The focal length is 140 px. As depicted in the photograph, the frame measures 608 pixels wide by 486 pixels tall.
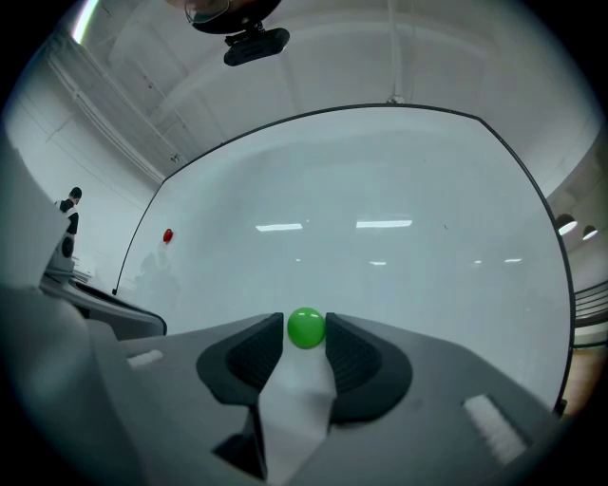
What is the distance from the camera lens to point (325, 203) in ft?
0.485

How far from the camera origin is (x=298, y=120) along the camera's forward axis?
10.55 inches

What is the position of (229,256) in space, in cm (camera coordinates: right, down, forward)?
(-8.8, 1.8, 15.8)

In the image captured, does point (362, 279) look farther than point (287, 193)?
No

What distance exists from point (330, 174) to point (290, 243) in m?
0.098

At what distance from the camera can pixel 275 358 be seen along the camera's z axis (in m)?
0.084

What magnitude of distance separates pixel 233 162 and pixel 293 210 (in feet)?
0.714

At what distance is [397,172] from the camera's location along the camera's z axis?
0.138 metres

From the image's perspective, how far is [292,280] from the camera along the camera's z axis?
0.408 feet

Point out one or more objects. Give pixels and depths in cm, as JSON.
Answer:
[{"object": "green magnet", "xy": [306, 327], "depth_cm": 10.7}]

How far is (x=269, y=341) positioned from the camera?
0.079 m

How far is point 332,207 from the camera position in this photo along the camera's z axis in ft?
0.470

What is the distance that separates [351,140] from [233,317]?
27.5cm

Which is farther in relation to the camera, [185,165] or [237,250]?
[185,165]

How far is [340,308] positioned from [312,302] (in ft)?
0.077

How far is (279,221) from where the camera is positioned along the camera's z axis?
0.156 m

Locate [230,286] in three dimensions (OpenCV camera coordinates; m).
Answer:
(-0.079, 0.048, 0.141)

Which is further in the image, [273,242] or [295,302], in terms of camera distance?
[273,242]
